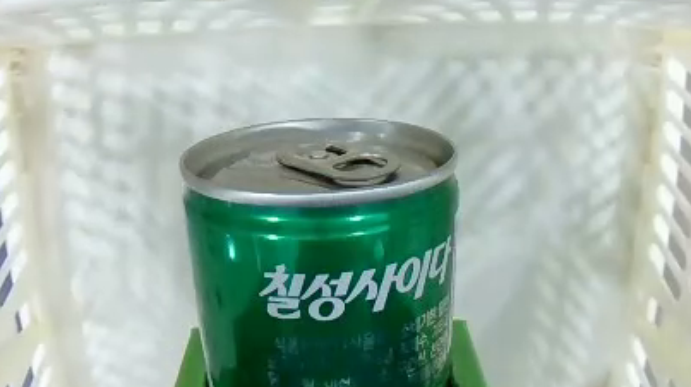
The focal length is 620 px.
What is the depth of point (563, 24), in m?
0.20
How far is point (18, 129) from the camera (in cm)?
21.1
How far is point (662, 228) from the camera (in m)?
0.20
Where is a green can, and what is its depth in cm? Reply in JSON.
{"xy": [323, 218], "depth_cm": 9.7}
